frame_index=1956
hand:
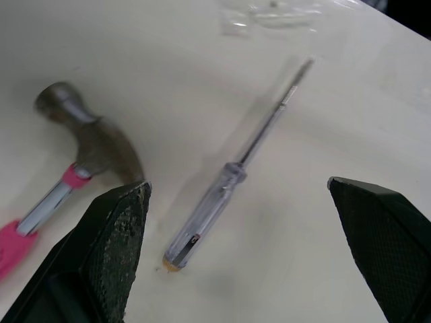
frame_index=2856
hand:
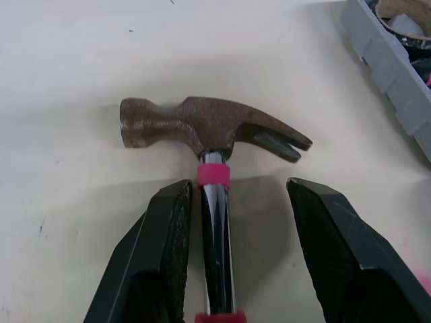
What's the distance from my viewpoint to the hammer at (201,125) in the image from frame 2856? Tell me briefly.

0.097 meters from the camera.

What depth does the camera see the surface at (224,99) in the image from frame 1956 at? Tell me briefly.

Maybe 0.132 meters.

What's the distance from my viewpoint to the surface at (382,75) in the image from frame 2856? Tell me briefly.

Around 0.122 meters.

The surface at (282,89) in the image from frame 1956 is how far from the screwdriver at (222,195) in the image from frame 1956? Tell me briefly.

Roughly 0.060 meters.

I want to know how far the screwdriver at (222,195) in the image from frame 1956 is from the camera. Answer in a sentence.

It's about 0.131 meters away.

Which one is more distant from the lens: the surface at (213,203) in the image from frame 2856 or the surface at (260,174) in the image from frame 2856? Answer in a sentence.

The surface at (260,174) in the image from frame 2856 is farther.

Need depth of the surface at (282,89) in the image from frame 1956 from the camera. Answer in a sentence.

The camera is 0.131 meters from the surface at (282,89) in the image from frame 1956.

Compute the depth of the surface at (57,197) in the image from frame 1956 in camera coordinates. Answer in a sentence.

It's about 0.124 meters away.

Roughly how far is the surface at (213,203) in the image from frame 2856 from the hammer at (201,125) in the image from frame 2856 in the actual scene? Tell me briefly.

~0.029 meters

